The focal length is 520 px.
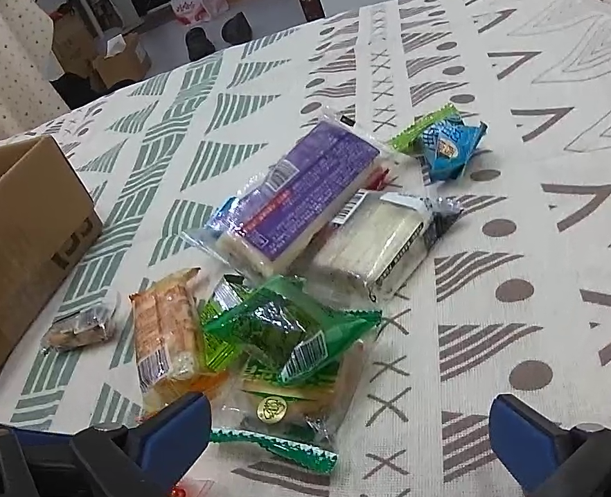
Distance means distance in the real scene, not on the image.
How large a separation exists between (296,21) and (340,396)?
203.8cm

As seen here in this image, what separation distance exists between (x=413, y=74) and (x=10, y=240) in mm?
342

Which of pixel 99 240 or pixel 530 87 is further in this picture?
pixel 99 240

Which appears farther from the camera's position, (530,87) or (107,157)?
(107,157)

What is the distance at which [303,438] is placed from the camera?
0.203 meters

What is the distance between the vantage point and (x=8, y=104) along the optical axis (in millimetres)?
983

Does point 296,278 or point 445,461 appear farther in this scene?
point 296,278

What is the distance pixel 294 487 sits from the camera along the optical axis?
0.194 m

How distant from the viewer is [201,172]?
42.1cm

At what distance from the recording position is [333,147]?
30.4cm

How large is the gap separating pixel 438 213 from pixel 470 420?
11.7cm

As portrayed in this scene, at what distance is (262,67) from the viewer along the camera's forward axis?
0.547 m

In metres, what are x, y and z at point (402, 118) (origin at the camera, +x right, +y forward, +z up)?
(0.071, 0.373, 0.097)

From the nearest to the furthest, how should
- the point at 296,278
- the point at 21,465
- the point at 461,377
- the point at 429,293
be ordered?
the point at 21,465 → the point at 461,377 → the point at 429,293 → the point at 296,278

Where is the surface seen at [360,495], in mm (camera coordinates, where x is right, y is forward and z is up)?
(20, 182, -94)

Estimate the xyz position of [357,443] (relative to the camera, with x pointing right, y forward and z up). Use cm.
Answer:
(2.1, 20.0, -7.9)

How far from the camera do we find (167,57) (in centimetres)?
227.2

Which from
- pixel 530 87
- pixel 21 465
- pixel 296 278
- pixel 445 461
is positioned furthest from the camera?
pixel 530 87

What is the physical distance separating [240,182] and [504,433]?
1.017 feet

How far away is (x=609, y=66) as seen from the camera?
29.9 centimetres

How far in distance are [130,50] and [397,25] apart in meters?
1.885

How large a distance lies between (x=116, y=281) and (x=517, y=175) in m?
0.275

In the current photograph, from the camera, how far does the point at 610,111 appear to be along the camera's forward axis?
0.280 meters
